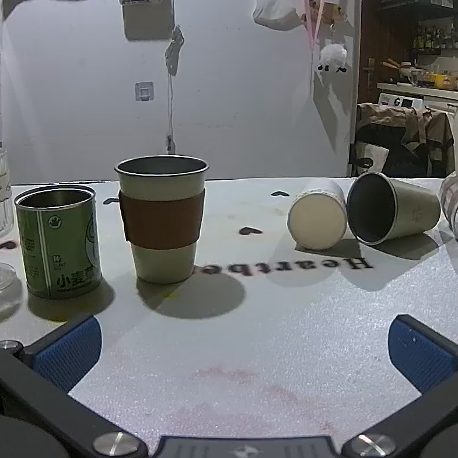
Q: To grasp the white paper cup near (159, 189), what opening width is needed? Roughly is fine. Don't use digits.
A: Seven centimetres.
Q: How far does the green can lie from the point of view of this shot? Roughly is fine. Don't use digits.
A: Thirty-three centimetres.
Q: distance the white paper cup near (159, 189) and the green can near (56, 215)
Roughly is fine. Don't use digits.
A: Nine centimetres.
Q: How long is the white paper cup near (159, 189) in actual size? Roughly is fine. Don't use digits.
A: Twelve centimetres.
